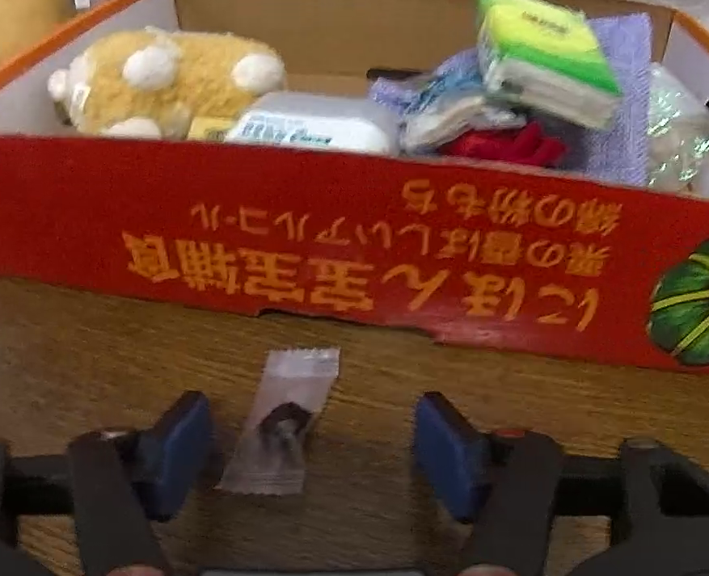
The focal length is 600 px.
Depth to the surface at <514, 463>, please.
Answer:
around 8.6 cm
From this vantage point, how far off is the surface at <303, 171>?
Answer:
around 15.8 cm
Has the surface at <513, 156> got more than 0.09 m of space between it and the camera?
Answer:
yes
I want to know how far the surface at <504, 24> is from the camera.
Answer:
around 19.8 cm
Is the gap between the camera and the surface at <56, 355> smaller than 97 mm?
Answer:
no
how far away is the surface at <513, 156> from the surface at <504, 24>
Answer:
around 4.9 cm
